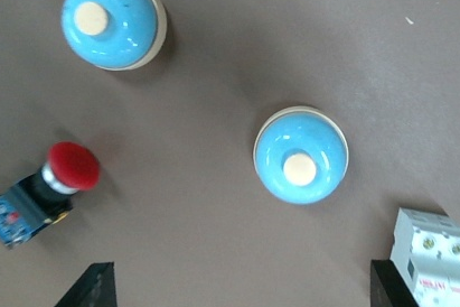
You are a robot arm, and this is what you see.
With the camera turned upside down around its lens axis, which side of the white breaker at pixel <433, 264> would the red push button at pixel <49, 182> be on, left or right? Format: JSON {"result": "right"}
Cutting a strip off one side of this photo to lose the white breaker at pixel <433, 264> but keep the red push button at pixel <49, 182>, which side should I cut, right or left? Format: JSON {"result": "right"}
